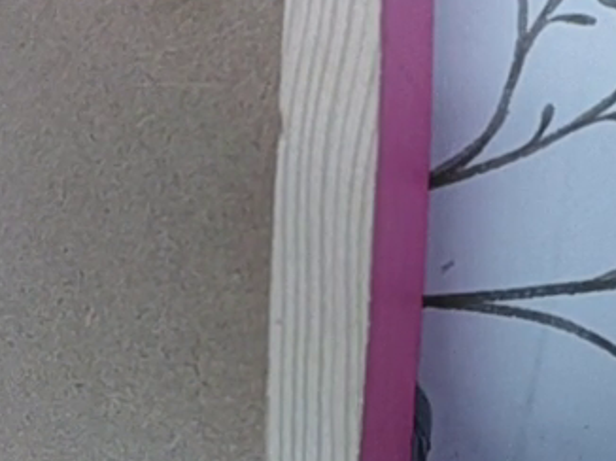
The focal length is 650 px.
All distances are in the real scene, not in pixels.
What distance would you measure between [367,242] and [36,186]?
8.3 cm

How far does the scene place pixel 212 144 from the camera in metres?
0.107

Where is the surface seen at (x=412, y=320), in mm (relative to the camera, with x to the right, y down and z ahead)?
(15, 13, 90)

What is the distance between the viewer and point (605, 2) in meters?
0.082

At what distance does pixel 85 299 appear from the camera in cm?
12.0

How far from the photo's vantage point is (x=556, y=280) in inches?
3.30

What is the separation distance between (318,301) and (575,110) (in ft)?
0.145

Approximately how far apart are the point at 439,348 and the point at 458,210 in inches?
0.80

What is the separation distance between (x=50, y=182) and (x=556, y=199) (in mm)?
98

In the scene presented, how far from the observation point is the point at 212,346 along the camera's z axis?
0.104 meters

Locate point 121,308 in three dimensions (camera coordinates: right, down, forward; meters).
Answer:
(-0.034, 0.014, 0.115)

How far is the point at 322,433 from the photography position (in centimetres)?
8.0

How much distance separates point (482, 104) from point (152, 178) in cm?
5.8

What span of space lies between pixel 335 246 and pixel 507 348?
2.9 centimetres

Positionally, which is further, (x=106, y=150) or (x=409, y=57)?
(x=106, y=150)

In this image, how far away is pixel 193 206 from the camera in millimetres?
108

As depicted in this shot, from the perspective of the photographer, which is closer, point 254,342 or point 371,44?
point 371,44

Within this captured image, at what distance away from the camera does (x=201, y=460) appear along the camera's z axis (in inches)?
4.07

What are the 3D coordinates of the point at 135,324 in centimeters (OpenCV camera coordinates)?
(-3.1, 1.7, 11.3)

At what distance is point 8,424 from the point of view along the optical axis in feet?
0.428
